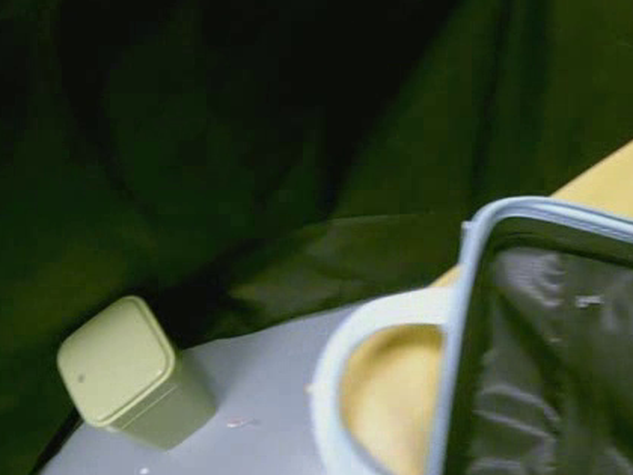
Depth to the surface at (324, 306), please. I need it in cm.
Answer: 110.4
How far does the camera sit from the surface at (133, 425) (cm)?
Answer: 76.4
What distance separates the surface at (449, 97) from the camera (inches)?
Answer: 34.6
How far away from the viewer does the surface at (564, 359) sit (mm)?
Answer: 253
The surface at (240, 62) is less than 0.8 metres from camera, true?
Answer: yes
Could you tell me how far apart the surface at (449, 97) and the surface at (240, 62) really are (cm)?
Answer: 47.4
